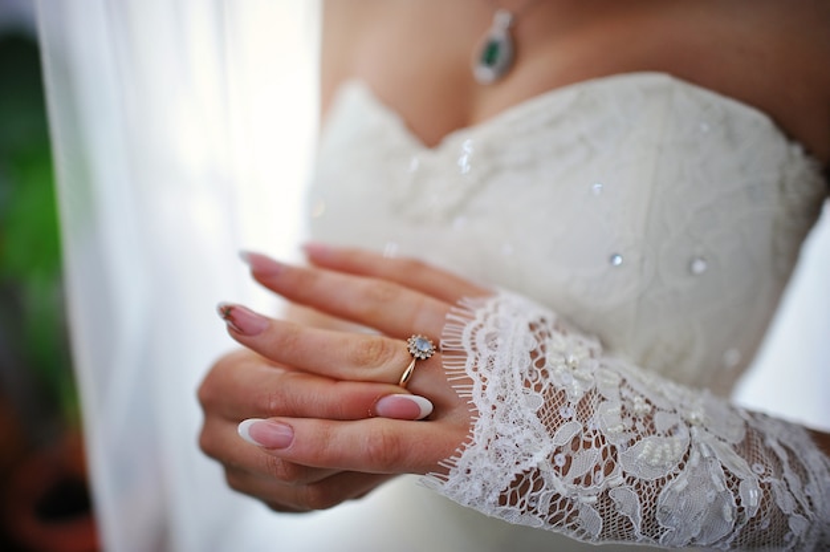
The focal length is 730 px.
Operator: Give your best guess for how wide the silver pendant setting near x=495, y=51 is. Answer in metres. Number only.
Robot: 0.016
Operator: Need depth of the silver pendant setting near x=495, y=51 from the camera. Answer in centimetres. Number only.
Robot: 31.8
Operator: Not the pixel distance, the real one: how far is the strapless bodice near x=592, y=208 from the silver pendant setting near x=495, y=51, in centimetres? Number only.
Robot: 8.8
